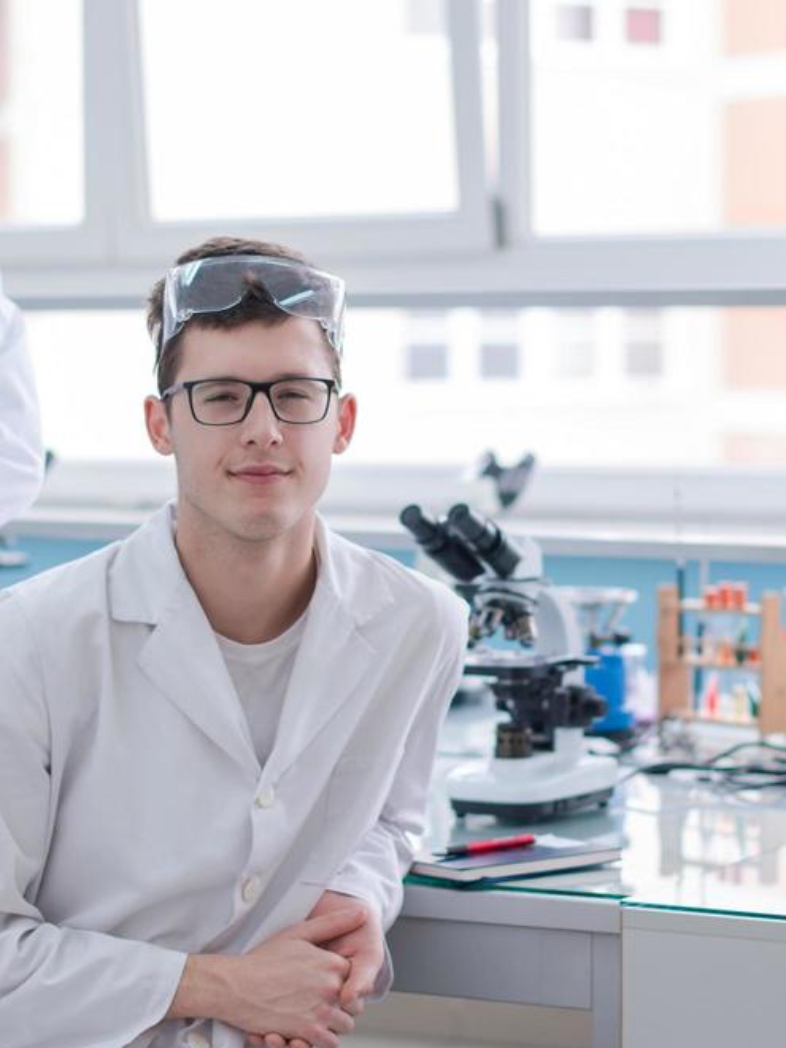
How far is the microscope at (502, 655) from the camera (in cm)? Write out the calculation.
Edges: (462, 503), (518, 822)
Actual size ~ 33.2 cm
Apparent size = sqrt((518 - 462)**2 + (822 - 503)**2) = 324 px
Focal length ~ 2440 px
Distance = focal length * actual size / apparent size = 2440 * 33.2 / 324 = 250.0 cm
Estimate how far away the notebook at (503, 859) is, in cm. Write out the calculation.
Edges: (410, 872), (623, 847)
Actual size ~ 19.3 cm
Apparent size = sqrt((623 - 410)**2 + (872 - 847)**2) = 214 px
Distance = focal length * actual size / apparent size = 2440 * 19.3 / 214 = 220.1 cm
